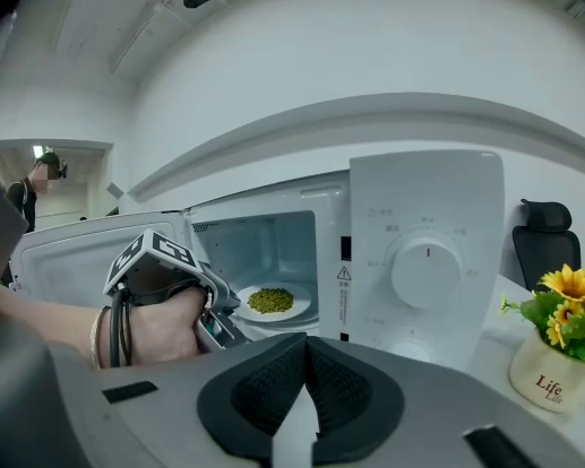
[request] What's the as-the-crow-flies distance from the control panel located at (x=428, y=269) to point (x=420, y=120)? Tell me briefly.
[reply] Just about 93.4 cm.
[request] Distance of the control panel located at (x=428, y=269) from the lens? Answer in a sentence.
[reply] Its depth is about 7.1 cm.
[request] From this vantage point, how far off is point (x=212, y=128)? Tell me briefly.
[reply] Estimated at 93.2 cm.
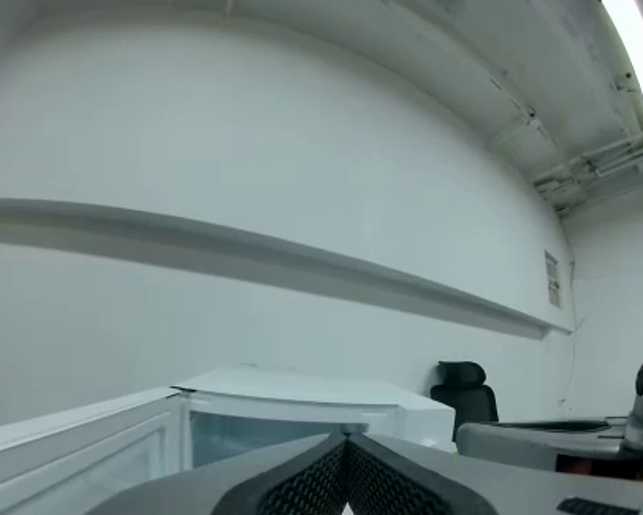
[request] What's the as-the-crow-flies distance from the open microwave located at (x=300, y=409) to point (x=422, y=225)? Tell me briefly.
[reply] Just about 117.3 cm.
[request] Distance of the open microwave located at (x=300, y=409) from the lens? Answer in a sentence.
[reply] Its depth is about 30.1 cm.
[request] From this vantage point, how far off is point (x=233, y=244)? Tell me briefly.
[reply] Estimated at 102.0 cm.
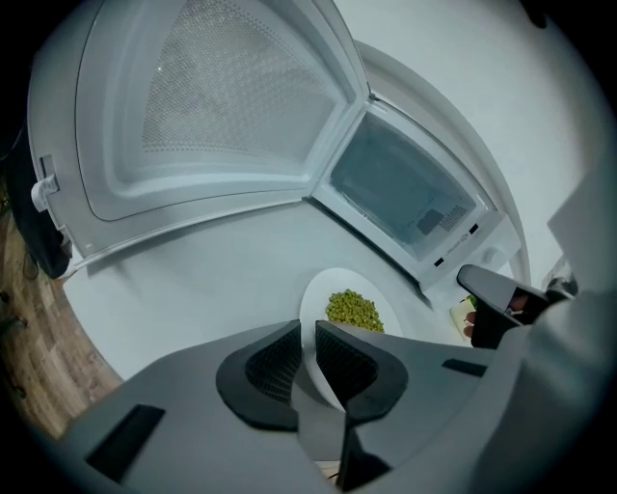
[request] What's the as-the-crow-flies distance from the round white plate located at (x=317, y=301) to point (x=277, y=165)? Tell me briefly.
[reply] Just about 17.7 cm.
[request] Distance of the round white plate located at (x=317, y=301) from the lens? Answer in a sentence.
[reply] Its depth is about 14.0 cm.
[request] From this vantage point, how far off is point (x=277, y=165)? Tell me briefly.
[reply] Estimated at 17.9 cm.
